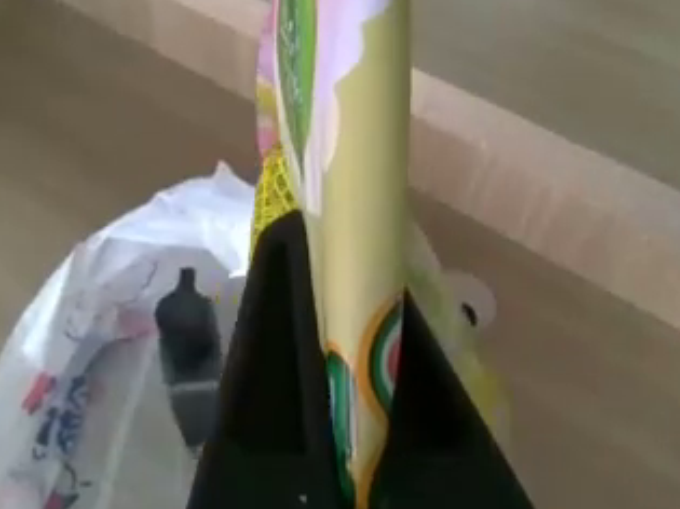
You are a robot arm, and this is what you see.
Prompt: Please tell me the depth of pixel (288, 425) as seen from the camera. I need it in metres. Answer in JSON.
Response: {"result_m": 0.084}

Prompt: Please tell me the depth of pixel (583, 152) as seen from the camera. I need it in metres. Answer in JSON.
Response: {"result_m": 0.315}

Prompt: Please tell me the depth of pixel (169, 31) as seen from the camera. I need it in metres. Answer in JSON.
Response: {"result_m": 0.646}

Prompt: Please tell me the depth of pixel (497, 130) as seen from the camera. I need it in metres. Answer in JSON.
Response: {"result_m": 0.330}

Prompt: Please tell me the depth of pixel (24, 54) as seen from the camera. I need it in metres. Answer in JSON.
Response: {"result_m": 0.680}

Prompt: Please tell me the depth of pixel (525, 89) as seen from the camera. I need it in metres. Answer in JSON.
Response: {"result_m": 0.334}

